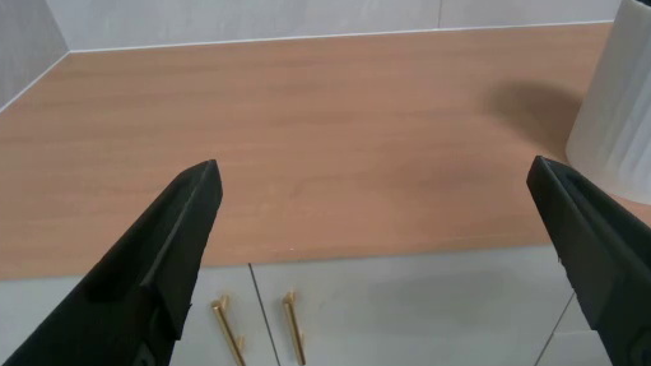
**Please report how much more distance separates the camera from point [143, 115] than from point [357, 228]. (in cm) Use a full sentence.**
Compared with point [357, 228], point [143, 115] is farther from the lens by 22.2 cm.

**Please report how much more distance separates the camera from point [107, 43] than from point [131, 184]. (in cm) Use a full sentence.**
Compared with point [131, 184], point [107, 43] is farther from the lens by 37.6 cm.

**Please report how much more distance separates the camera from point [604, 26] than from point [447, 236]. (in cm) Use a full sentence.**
Compared with point [447, 236], point [604, 26] is farther from the lens by 45.7 cm.

